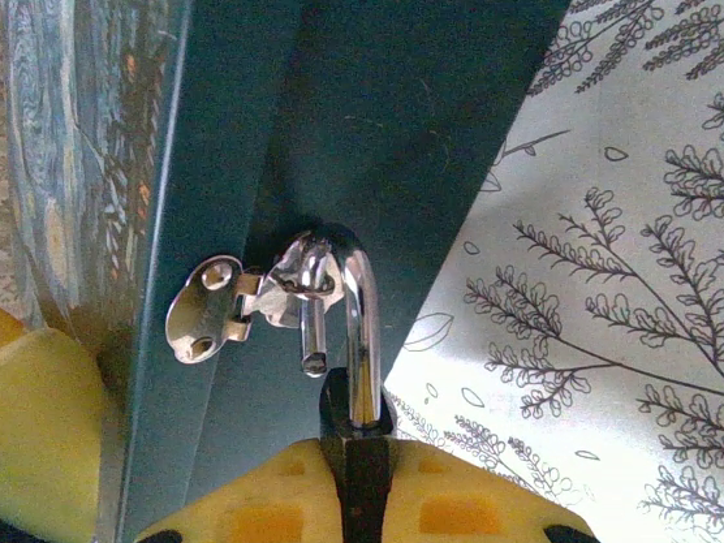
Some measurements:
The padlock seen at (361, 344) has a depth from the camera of 3.1 in.
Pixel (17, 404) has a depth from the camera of 3.4 in.
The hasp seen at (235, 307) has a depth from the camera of 3.5 in.
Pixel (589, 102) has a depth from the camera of 3.8 in.
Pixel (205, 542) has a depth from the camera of 2.5 in.
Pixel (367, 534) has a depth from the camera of 3.1 in.
